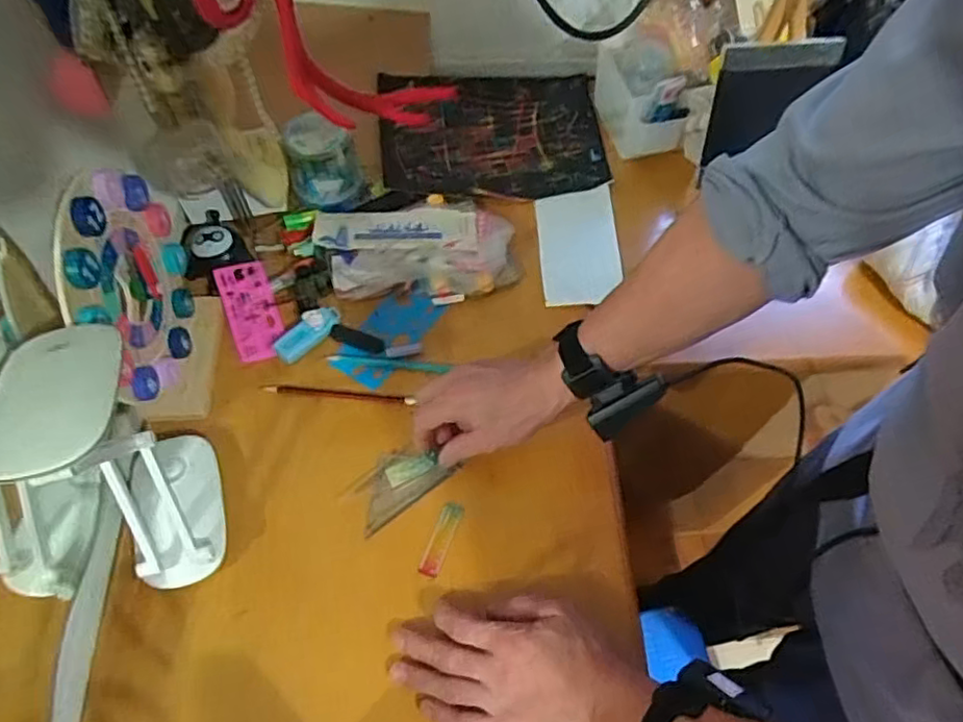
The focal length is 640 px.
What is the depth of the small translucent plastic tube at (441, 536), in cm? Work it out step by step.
Edges: (456, 503), (425, 577)
Actual size parallel to the image plane ~ 7.3 cm
Apparent size = sqrt((456 - 425)**2 + (577 - 503)**2) = 80 px
Depth = focal length * actual size / apparent size = 640 * 7.3 / 80 = 58.4 cm
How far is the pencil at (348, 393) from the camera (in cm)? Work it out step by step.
Edges: (267, 387), (414, 400)
Actual size parallel to the image plane ~ 14.7 cm
Apparent size = sqrt((414 - 267)**2 + (400 - 387)**2) = 148 px
Depth = focal length * actual size / apparent size = 640 * 14.7 / 148 = 63.6 cm
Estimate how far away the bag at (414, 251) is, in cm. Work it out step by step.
Edges: (313, 241), (513, 237)
Actual size parallel to the image plane ~ 21.8 cm
Apparent size = sqrt((513 - 313)**2 + (241 - 237)**2) = 200 px
Depth = focal length * actual size / apparent size = 640 * 21.8 / 200 = 69.8 cm
